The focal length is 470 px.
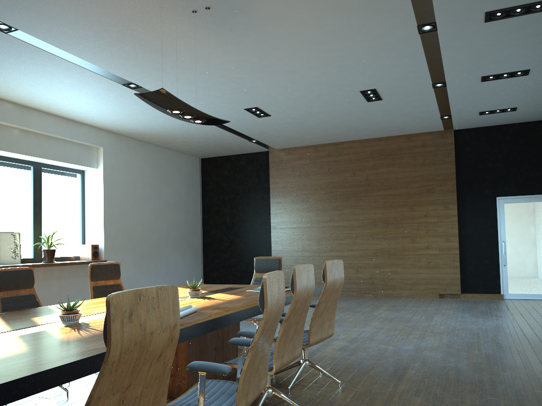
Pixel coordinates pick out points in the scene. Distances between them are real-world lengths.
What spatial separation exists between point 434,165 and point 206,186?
5.92 metres

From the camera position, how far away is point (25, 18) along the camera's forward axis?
4.92 m

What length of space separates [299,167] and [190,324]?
9.16 m

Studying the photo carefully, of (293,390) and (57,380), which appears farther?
(293,390)

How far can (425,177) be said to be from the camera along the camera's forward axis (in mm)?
10501

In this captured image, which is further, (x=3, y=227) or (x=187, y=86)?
(x=3, y=227)

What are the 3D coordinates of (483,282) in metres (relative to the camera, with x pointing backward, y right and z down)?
(-10.07, 4.56, 1.25)

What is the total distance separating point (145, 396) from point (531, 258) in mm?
9858

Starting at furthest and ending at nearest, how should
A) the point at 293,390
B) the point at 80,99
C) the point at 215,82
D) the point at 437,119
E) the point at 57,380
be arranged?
the point at 437,119
the point at 80,99
the point at 215,82
the point at 293,390
the point at 57,380

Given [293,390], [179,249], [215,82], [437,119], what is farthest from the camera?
[179,249]

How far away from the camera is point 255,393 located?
263 cm

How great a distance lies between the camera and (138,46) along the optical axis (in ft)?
18.6

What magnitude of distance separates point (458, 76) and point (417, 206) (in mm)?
4022

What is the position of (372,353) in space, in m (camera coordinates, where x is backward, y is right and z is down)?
(-5.37, 1.16, 1.48)

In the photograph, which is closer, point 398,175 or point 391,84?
point 391,84

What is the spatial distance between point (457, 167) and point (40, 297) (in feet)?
28.8

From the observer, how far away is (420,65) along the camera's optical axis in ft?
21.4

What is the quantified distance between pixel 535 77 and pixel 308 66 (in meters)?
3.59

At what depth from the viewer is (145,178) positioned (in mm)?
10762

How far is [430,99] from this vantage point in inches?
318

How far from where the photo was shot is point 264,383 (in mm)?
2809

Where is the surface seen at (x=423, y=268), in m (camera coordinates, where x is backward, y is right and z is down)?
(-10.46, 3.41, 0.99)

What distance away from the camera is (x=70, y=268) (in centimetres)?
880
